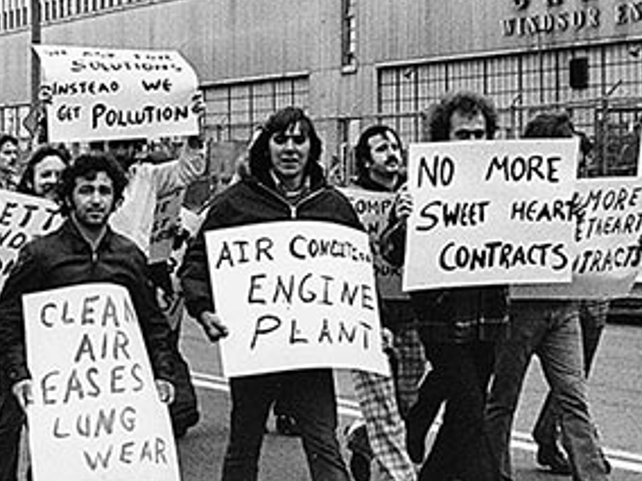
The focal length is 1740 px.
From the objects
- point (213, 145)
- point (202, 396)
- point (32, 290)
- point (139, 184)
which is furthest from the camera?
point (213, 145)

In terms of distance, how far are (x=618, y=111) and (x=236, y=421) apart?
873 inches

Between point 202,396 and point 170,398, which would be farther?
point 202,396

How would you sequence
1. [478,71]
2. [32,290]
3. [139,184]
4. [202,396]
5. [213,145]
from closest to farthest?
[32,290] → [139,184] → [202,396] → [213,145] → [478,71]

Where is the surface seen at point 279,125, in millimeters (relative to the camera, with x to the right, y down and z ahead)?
(-166, -456, 6877)

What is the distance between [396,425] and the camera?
27.0ft

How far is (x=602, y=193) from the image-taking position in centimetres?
833

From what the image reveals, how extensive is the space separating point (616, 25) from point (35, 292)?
3208cm

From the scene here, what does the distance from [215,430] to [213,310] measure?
13.6 feet

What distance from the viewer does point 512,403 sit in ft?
25.1

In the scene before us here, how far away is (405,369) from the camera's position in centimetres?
869

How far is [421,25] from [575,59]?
8069mm

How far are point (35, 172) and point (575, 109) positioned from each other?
27214 mm

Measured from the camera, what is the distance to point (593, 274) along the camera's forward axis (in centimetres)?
813

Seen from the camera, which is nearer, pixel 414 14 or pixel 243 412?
pixel 243 412

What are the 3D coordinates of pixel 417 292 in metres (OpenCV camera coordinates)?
(0.40, 0.22, 7.33)

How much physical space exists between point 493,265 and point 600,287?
0.94 metres

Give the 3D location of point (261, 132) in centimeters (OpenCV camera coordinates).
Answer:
(-24, -44, 700)

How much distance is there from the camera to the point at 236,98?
50867 mm

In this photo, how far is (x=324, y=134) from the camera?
4094 cm

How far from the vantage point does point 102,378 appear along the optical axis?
21.1ft

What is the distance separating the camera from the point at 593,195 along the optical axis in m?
8.30

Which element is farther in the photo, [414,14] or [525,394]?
[414,14]
